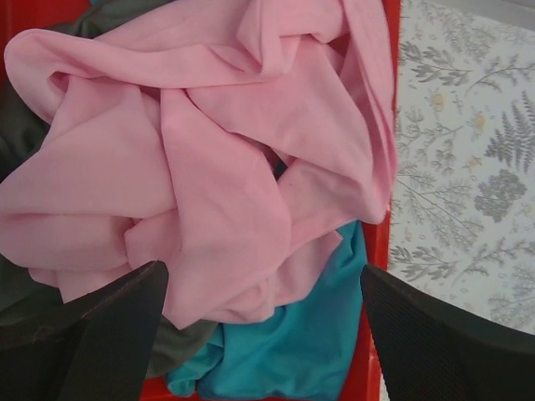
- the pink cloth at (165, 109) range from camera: 225 millimetres.
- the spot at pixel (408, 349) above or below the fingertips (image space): Below.
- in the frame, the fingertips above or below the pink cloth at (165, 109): Below.
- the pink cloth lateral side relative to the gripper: Left.
